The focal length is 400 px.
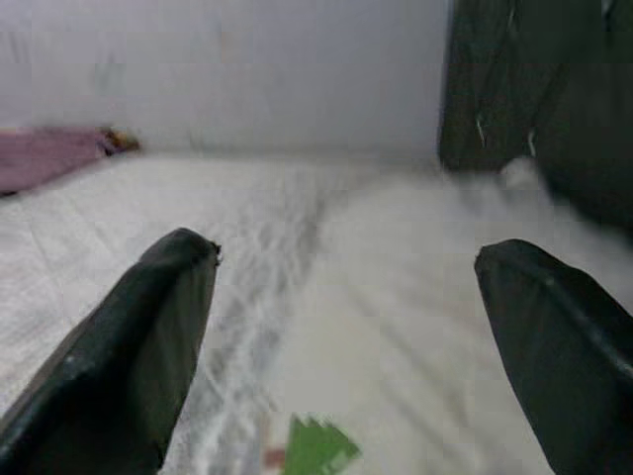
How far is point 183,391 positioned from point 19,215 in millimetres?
988

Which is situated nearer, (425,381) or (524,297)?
(524,297)

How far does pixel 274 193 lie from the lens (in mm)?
980

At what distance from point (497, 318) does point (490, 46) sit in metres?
0.838

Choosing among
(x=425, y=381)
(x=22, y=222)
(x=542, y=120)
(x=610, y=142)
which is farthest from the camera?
(x=22, y=222)

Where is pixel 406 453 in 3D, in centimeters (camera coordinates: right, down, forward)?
(4.2, 10.2, 18.7)

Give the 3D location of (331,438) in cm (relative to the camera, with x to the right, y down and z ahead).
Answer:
(0.8, 10.4, 20.5)

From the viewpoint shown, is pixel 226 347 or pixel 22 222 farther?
pixel 22 222

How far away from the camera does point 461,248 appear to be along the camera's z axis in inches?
12.85

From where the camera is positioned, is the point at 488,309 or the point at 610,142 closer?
the point at 488,309

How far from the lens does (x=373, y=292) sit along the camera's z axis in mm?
273

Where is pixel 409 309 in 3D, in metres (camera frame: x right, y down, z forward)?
(0.060, 0.048, 0.260)

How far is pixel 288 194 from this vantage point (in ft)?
3.218

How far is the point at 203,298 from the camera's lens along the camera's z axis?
0.093 metres

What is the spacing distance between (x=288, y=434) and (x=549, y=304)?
188mm

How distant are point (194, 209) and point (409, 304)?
71.1 centimetres

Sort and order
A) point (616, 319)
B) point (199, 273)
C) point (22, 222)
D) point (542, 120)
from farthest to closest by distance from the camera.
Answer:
point (22, 222)
point (542, 120)
point (199, 273)
point (616, 319)

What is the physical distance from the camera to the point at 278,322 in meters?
0.506

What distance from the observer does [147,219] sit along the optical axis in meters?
0.827

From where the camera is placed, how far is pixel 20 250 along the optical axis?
692mm

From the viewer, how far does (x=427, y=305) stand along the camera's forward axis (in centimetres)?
26.4

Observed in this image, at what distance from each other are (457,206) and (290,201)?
563 millimetres

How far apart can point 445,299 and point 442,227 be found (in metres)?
0.098
